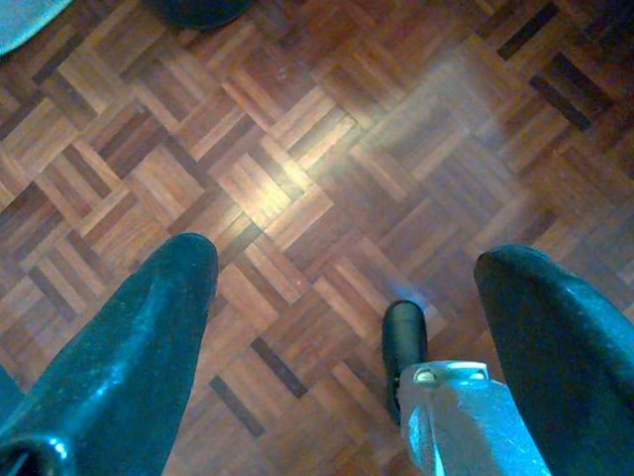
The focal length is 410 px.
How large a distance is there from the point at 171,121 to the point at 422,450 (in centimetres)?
64.9

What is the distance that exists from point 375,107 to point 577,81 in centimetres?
33.3

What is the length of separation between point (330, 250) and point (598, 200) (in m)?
0.443

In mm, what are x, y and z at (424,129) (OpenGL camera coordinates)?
(178, 182, -670)

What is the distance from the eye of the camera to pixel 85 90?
0.732 m

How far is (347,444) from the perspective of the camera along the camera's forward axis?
647 millimetres

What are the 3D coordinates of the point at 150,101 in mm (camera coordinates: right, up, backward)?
(-306, 246, -720)

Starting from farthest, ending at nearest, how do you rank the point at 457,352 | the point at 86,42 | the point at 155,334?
the point at 86,42 → the point at 457,352 → the point at 155,334

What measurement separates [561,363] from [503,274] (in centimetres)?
2.5

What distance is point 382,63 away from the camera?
684 mm

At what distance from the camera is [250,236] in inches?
27.02

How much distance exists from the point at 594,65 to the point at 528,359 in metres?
0.771

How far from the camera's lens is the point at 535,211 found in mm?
646

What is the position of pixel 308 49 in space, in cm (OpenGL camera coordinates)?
(-1.8, 33.1, -69.8)

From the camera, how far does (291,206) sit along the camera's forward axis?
683 mm

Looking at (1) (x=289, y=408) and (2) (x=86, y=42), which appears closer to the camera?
(1) (x=289, y=408)

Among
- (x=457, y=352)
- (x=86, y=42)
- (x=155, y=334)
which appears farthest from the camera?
(x=86, y=42)

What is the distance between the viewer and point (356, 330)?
0.659 metres

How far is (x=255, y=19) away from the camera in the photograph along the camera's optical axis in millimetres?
710

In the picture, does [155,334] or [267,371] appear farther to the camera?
[267,371]

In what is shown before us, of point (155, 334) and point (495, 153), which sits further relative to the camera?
point (495, 153)

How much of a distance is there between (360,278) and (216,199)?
0.929 feet

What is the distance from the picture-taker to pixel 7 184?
2.406ft
